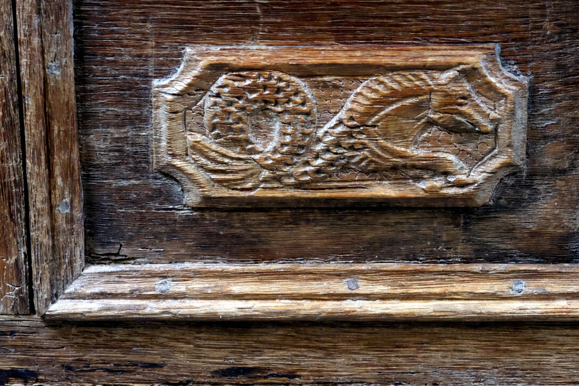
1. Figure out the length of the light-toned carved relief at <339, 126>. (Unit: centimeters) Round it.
26 centimeters
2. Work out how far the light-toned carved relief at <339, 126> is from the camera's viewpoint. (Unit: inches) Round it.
21 inches
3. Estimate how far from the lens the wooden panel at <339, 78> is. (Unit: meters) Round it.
0.54 meters
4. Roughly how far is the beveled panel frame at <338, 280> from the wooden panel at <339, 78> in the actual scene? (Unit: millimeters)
145 millimeters
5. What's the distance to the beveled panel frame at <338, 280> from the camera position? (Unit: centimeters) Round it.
56 centimeters
